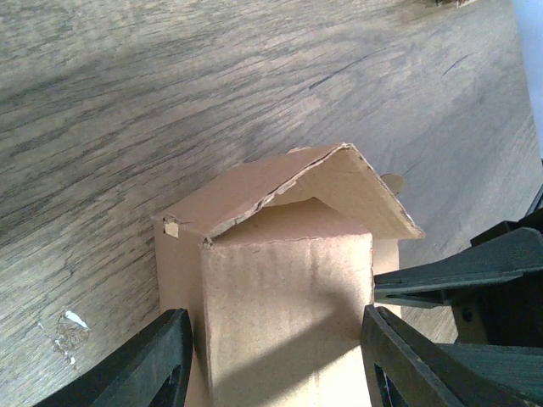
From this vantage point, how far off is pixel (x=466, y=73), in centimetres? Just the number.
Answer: 36.8
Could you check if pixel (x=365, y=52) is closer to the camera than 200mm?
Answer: no
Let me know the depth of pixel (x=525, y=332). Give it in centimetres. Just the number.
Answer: 14.7
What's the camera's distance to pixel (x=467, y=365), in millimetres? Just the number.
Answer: 123
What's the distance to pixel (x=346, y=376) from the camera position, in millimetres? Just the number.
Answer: 97
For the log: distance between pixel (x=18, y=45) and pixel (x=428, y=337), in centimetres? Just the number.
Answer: 36.5
